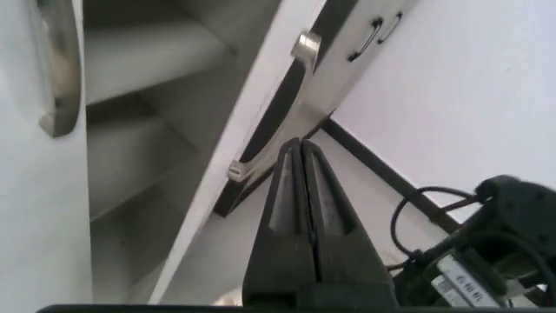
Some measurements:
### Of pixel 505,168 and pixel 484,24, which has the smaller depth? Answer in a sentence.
Pixel 484,24 sits closer.

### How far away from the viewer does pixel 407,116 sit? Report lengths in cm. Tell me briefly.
Estimated at 100.5 centimetres.

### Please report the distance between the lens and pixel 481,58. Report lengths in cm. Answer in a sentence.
It's about 84.5 centimetres away.

